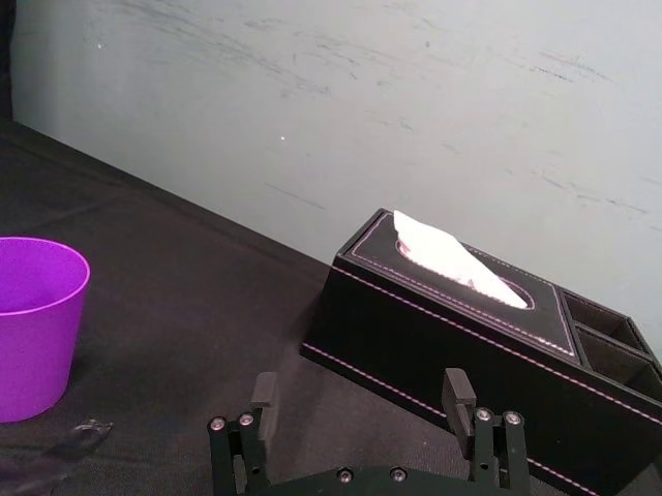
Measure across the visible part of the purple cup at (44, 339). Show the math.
True size ≈ 9.1 cm
Opposite edges: (44, 240), (44, 409)
Size in pixels = 409 - 240 = 169 px
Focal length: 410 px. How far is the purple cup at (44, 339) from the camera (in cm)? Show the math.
Depth = focal length × true size / size in pixels = 410 × 9.1 / 169 = 22.1 cm
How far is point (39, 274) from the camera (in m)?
0.225
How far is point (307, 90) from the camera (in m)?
0.647
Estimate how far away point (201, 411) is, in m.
0.250
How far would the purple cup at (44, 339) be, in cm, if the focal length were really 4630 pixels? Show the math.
Depth = focal length × true size / size in pixels = 4630 × 9.1 / 169 = 249.3 cm
